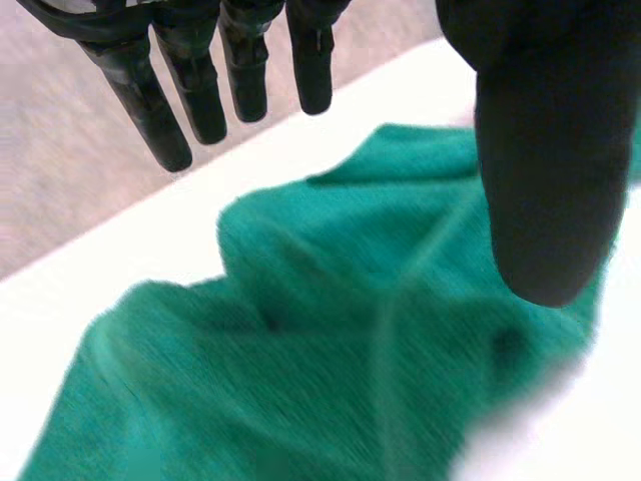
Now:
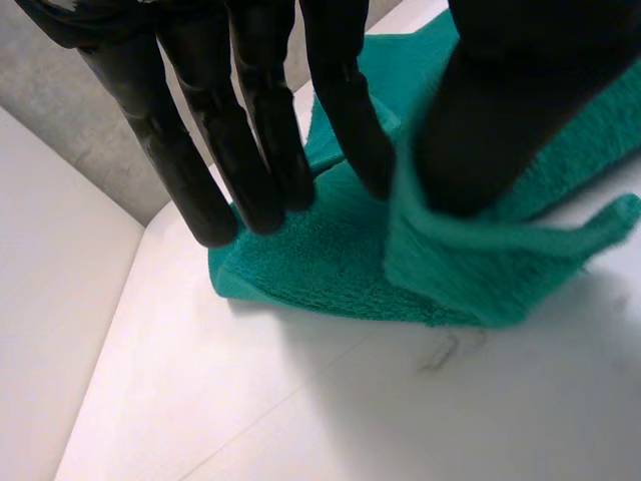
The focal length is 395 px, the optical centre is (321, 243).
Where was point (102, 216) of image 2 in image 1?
out of view
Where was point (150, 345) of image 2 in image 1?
out of view
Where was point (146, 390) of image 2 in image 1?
out of view
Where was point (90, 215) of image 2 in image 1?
out of view
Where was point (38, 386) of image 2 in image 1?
out of view
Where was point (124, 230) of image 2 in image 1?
out of view
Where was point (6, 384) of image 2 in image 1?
out of view
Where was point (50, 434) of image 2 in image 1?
out of view
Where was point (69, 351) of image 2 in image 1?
out of view
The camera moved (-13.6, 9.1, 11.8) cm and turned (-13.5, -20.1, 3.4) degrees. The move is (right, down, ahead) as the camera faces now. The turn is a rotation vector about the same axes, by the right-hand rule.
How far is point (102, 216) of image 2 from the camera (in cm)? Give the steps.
In image 1: out of view, so can't triangulate
Estimated depth ≈ 57.5 cm
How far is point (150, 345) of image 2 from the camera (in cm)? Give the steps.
In image 1: out of view, so can't triangulate
Estimated depth ≈ 32.6 cm
